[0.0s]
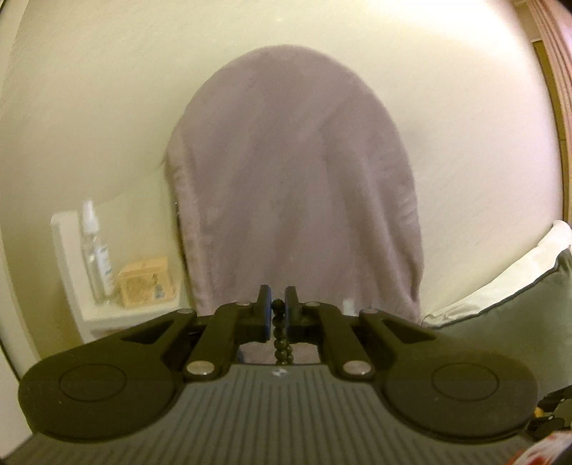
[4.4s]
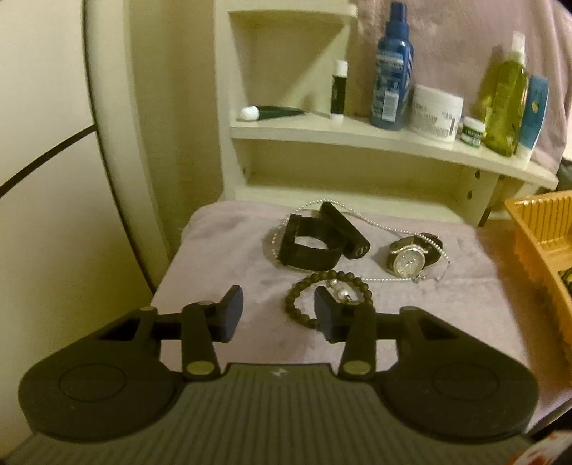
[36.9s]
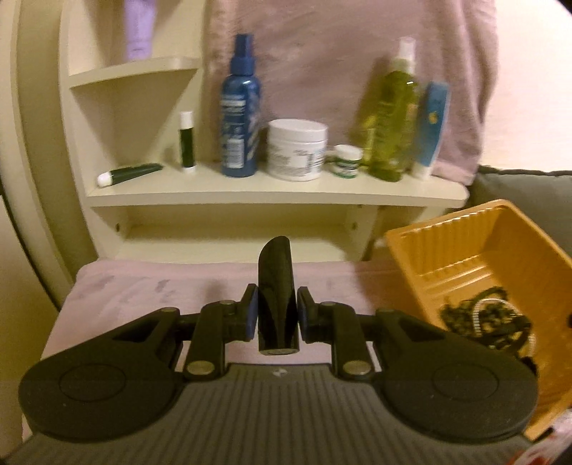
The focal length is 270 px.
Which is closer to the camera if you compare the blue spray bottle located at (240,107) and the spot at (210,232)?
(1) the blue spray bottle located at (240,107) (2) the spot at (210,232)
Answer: 1
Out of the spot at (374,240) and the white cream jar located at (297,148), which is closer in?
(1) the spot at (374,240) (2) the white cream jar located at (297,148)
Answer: 2
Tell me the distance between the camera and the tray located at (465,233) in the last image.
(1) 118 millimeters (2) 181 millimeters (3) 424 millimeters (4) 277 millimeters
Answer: 4
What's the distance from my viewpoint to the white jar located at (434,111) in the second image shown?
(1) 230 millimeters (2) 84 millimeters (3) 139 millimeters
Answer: 1
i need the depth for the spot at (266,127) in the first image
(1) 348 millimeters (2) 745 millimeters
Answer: 1
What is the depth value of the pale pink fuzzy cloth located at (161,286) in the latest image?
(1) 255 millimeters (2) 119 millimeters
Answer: 1
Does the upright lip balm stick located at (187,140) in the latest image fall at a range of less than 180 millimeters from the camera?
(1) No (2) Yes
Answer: 1
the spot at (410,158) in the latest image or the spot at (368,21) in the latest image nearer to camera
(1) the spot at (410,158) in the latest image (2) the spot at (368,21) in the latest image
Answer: 2
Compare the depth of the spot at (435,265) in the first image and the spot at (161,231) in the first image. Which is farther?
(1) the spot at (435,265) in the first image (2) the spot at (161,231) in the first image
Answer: 1
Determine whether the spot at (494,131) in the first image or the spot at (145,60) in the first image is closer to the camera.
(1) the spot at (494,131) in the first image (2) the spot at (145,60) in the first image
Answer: 2
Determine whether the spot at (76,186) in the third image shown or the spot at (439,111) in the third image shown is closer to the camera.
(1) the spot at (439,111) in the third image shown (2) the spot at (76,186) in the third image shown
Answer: 2
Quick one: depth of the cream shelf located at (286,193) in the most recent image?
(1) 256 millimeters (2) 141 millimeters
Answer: 1
